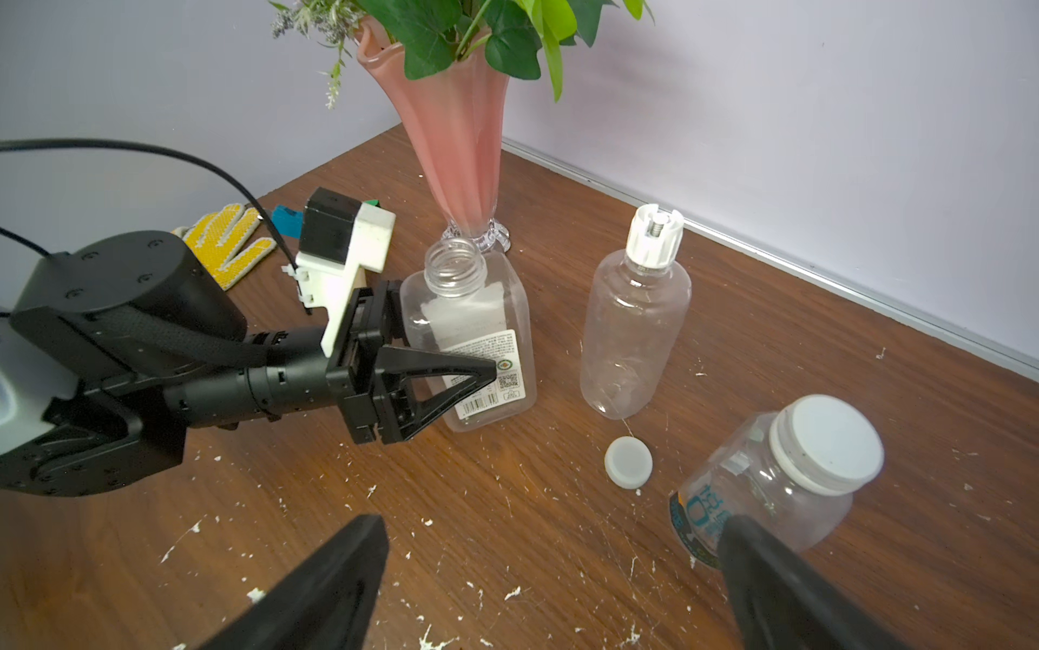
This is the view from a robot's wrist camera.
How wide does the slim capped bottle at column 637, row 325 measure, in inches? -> 2.8
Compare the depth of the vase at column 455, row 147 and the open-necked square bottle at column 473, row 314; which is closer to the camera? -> open-necked square bottle
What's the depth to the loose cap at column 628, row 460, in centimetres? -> 32.7
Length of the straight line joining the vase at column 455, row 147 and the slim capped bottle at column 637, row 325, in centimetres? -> 23.7
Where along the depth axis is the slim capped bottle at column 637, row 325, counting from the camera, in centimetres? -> 26.3
